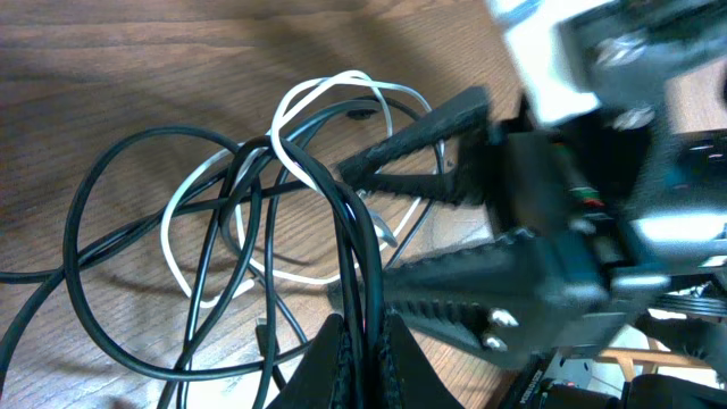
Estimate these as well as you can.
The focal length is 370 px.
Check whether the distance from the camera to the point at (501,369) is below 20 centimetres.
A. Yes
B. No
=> B
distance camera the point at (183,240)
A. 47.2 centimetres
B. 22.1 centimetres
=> B
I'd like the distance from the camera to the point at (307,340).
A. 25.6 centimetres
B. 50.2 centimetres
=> A
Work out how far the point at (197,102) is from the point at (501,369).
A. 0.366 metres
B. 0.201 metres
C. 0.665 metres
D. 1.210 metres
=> A
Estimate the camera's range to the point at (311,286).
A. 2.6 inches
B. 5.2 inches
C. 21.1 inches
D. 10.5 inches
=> D
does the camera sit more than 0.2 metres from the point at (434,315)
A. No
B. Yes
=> A
